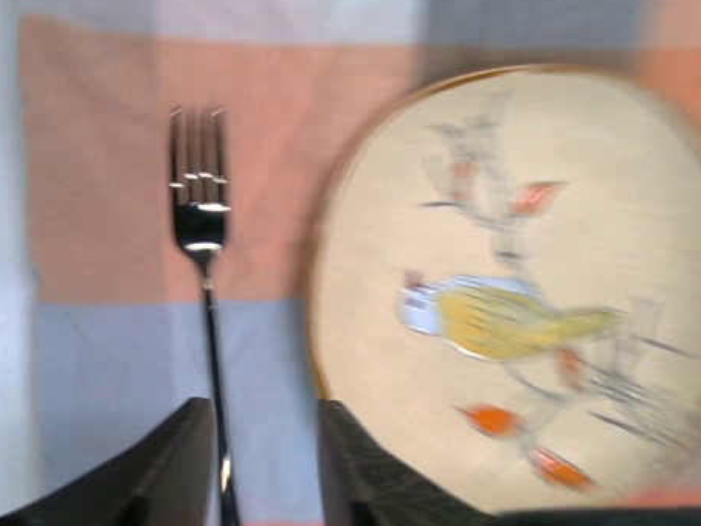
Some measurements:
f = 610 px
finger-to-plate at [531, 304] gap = 6.7in
